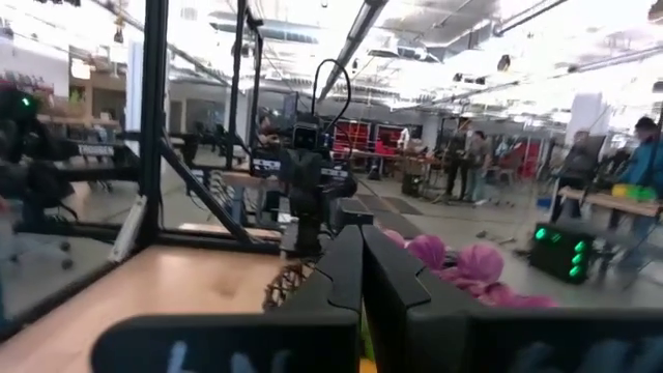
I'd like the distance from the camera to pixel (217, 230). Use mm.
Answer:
about 871mm
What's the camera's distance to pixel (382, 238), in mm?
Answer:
about 92mm
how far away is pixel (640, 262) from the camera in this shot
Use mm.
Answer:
about 3404mm
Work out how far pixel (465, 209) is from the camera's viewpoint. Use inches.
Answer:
about 217.6in
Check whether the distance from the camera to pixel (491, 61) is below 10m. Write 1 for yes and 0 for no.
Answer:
1
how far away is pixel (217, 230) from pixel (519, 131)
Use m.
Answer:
about 5.976m
